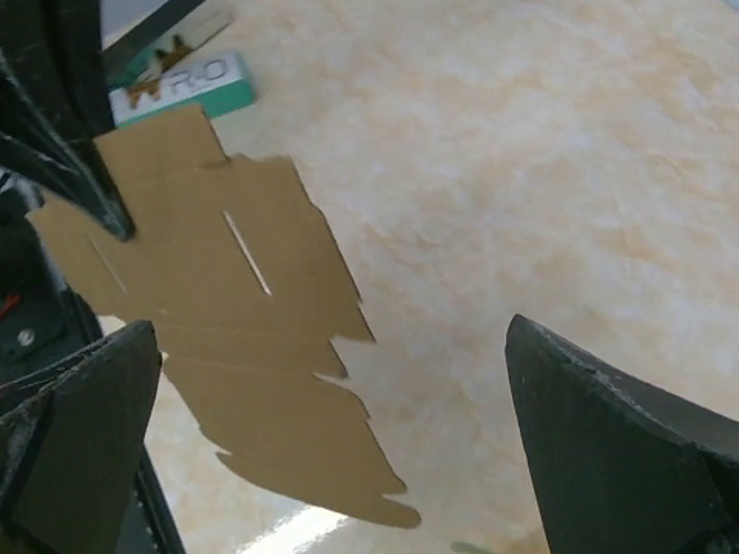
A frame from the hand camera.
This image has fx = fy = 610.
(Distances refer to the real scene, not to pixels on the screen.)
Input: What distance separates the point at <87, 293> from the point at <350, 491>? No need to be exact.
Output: Going straight from the point at <87, 293> to the point at <350, 491> covers 0.20m.
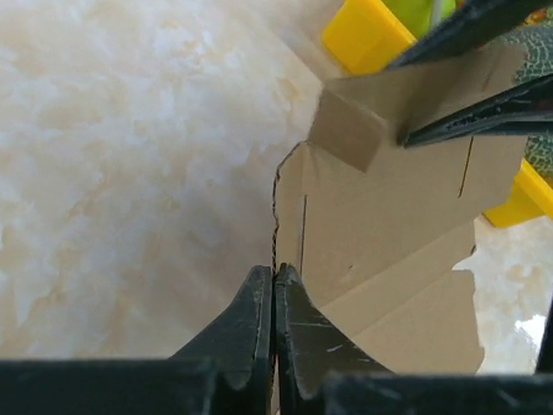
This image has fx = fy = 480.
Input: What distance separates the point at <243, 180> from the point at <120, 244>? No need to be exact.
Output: Going straight from the point at <243, 180> to the point at <120, 244> covers 0.09m.
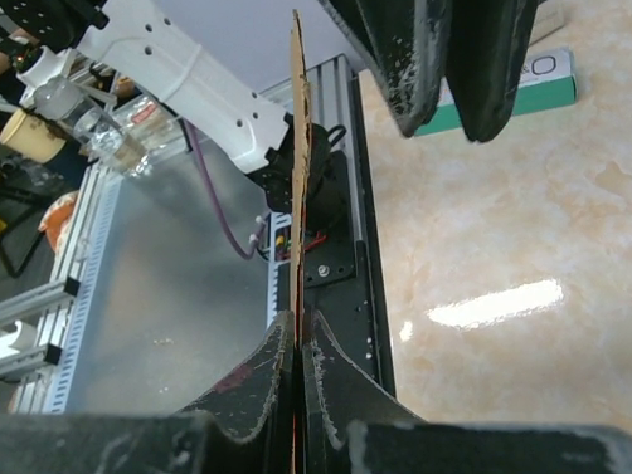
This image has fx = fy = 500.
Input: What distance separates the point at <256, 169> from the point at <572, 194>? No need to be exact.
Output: Going straight from the point at <256, 169> to the point at <572, 194> covers 0.32m.
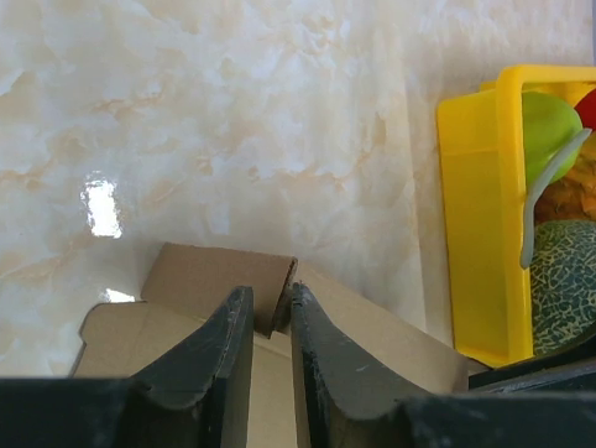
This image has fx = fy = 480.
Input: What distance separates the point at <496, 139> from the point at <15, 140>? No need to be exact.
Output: Going straight from the point at <496, 139> to the point at <15, 140> covers 0.28m.
